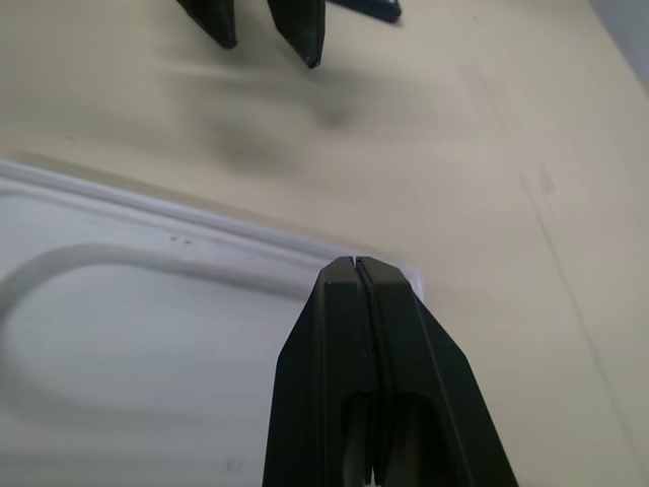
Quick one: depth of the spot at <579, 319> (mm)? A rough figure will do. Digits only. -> 255
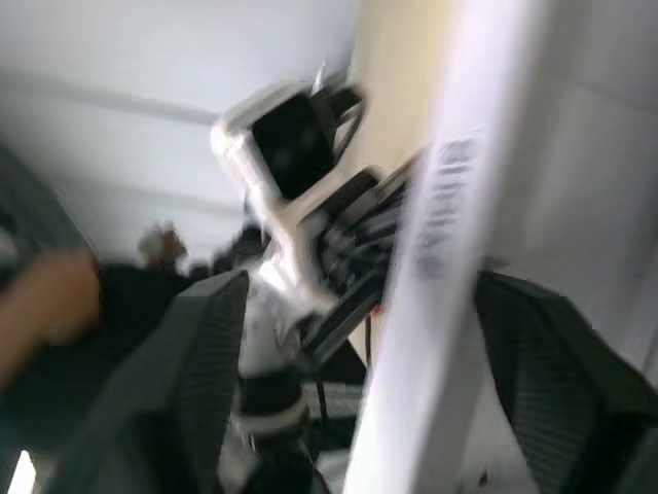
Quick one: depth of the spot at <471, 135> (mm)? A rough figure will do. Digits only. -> 95
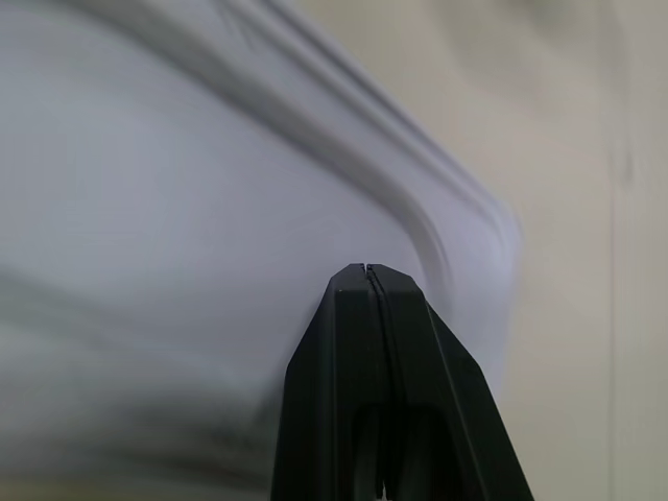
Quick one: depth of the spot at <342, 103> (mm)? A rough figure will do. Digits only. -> 97
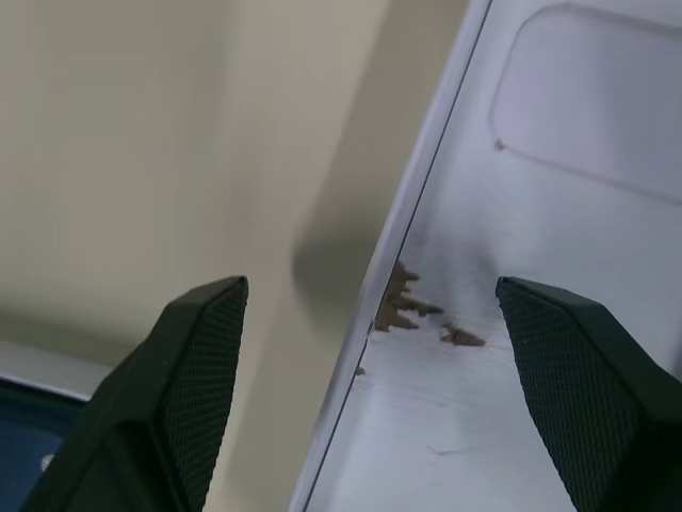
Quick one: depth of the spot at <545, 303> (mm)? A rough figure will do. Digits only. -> 81
